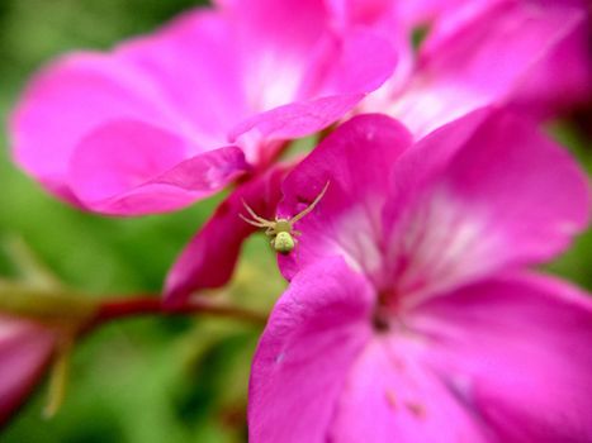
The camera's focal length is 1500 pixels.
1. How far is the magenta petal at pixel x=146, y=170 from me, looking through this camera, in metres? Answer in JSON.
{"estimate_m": 0.151}
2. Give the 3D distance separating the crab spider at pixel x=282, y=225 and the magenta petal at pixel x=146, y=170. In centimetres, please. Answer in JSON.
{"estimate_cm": 2.0}
